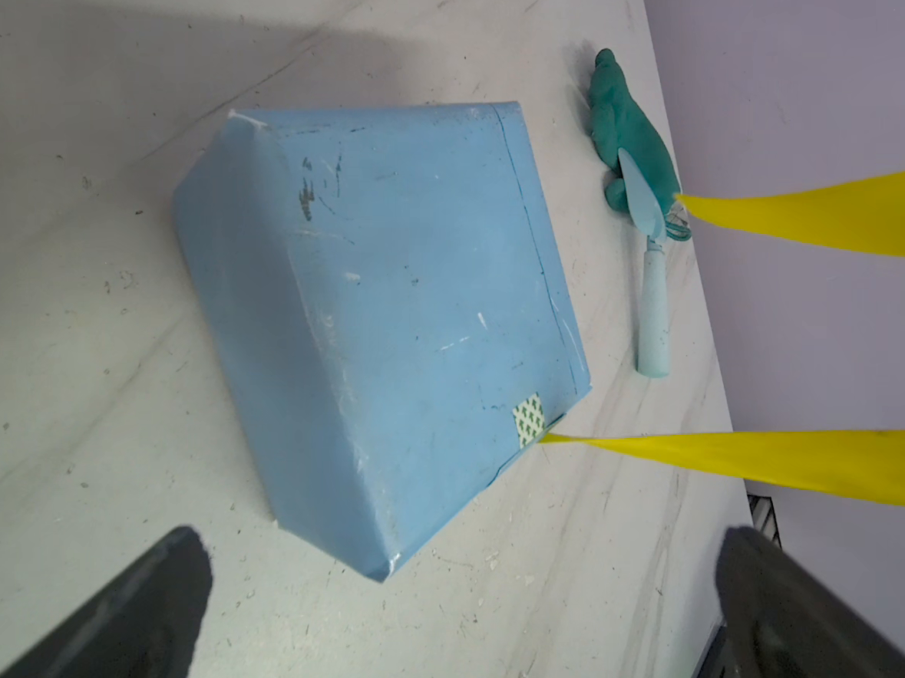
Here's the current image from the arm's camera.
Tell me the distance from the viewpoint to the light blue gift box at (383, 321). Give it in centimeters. 16.4 cm
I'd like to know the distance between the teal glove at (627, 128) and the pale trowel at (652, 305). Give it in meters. 0.164 m
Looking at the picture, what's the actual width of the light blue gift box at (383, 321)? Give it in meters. 0.145 m
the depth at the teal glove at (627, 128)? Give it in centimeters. 49.8 cm
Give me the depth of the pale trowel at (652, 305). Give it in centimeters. 45.1 cm
